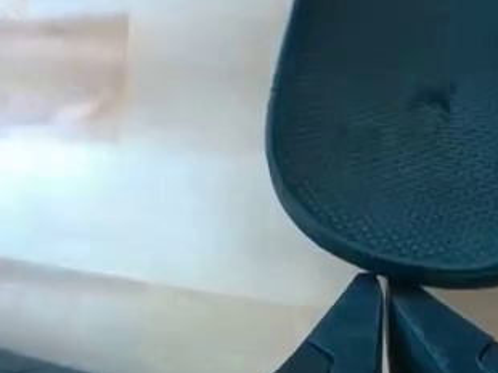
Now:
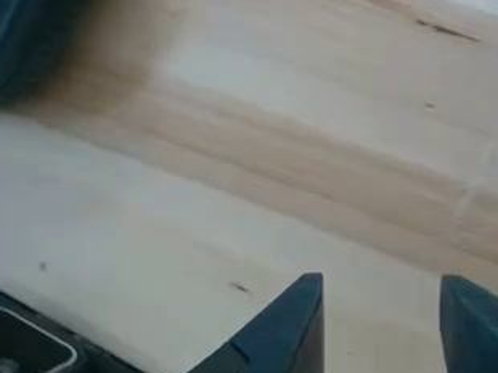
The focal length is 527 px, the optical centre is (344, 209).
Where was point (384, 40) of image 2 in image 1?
out of view
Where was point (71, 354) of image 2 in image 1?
out of view
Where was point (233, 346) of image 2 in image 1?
on the gripper
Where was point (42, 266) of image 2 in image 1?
out of view
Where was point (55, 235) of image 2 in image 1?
out of view
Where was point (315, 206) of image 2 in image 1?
out of view
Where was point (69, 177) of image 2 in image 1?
out of view
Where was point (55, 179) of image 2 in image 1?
out of view
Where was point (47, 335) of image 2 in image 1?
out of view
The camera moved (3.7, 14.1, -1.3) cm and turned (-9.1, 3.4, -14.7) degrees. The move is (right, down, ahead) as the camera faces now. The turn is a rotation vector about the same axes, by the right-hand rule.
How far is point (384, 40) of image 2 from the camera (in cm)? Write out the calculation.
Match in image 1: out of view, so can't triangulate
Estimated depth ≈ 14.7 cm
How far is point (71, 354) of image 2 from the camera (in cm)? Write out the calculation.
Match in image 1: out of view, so can't triangulate
Estimated depth ≈ 17.2 cm
